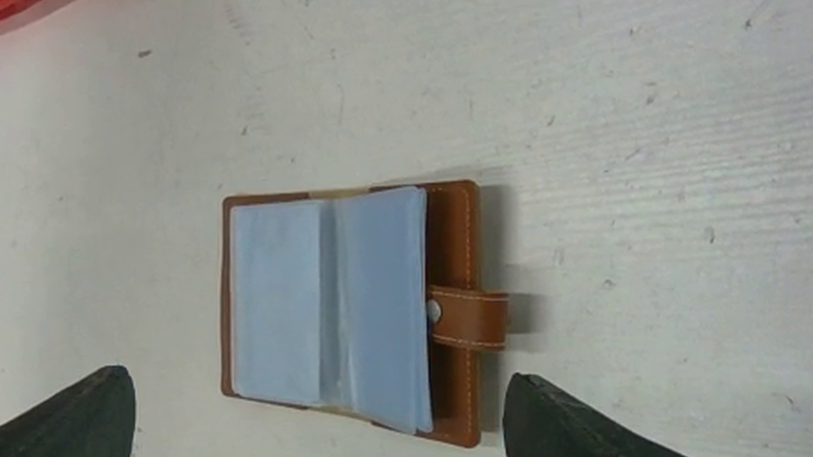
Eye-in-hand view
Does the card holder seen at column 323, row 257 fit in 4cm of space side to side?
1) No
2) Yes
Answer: 1
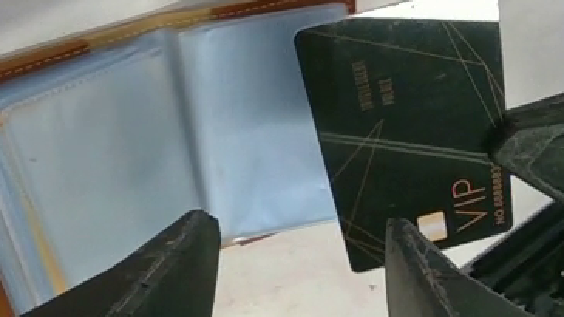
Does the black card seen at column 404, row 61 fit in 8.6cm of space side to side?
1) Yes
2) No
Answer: 1
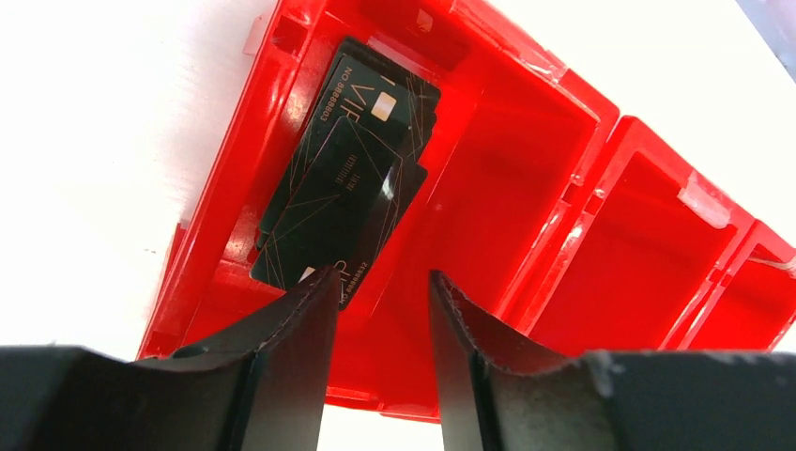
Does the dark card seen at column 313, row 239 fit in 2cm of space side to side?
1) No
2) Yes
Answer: 1
